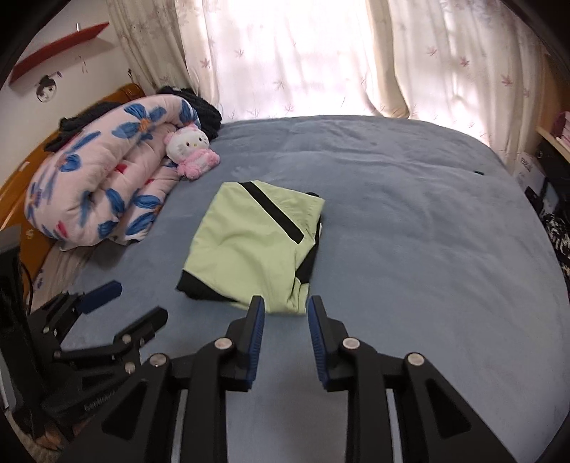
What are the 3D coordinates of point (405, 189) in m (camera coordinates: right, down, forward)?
(0.329, -0.152, 0.521)

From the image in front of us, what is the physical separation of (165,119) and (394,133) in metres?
0.90

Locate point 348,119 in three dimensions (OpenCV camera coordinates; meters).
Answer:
(0.291, -0.586, 0.870)

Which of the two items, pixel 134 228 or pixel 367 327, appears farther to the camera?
pixel 134 228

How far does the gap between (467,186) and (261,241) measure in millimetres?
657

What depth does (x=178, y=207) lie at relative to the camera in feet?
2.14

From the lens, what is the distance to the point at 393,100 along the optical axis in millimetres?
777

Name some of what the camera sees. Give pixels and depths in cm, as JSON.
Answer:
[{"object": "garment", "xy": [249, 246], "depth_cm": 44.5}]

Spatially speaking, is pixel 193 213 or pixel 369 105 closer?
pixel 193 213

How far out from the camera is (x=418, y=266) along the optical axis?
389 mm

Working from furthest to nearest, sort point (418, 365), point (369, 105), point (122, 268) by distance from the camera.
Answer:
point (369, 105) > point (122, 268) > point (418, 365)

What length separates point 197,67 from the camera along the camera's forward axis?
0.82 metres

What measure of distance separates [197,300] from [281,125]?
859 millimetres

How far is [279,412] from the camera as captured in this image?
270 millimetres

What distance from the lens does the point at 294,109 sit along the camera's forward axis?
98.4cm

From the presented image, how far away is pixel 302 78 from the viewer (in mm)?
843

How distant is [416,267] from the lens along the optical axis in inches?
15.35

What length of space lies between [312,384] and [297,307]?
13.5cm
